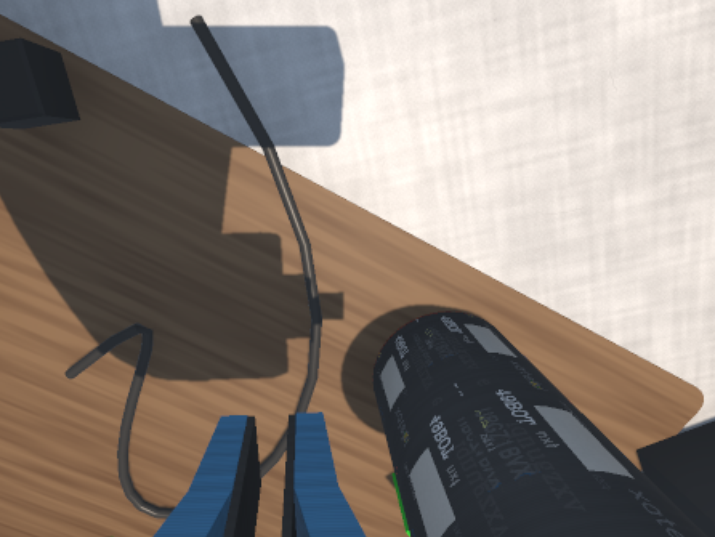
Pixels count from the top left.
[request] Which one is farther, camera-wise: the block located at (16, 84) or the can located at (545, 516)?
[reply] block
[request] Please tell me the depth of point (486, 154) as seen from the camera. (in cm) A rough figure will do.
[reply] 17
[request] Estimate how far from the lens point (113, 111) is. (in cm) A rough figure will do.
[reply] 15
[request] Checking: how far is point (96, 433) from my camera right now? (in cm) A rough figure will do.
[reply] 19
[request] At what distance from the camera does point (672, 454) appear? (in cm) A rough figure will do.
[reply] 22
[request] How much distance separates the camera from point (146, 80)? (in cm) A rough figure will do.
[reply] 15
